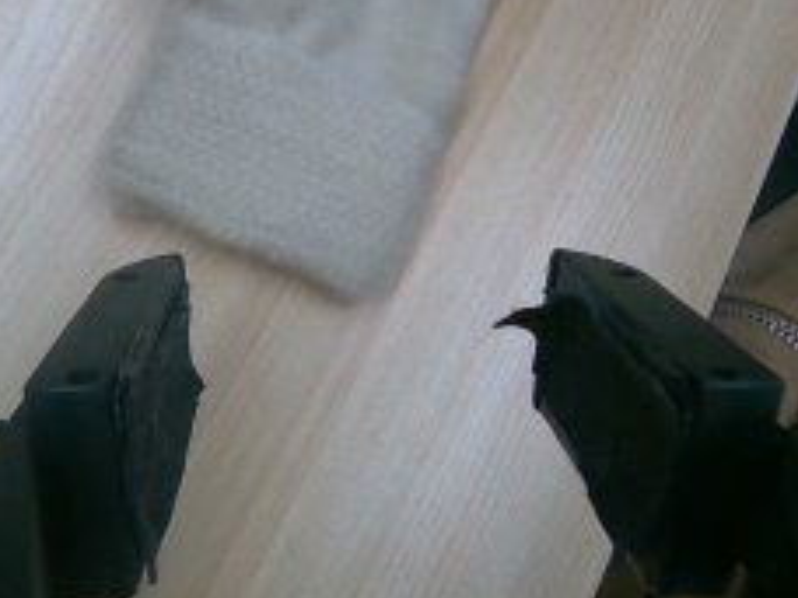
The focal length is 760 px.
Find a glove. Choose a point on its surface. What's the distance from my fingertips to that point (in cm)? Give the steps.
Where the fingertips would meet: pixel (384, 368), depth ≈ 11.2 cm
Glove: pixel (274, 148), depth ≈ 18.5 cm
Forward = object depth − fingertip depth = 18.5 − 11.2 = 7.3 cm
Right of the fingertips ≈ -2.0 cm
Down from the fingertips ≈ -4.9 cm
Distance = √(forward² + right² + down²) = √(7.3² + (-2.0)² + (-4.9)²) = 9.0 cm
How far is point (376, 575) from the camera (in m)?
0.190
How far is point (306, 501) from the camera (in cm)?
19.0
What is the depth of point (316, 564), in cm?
18.8
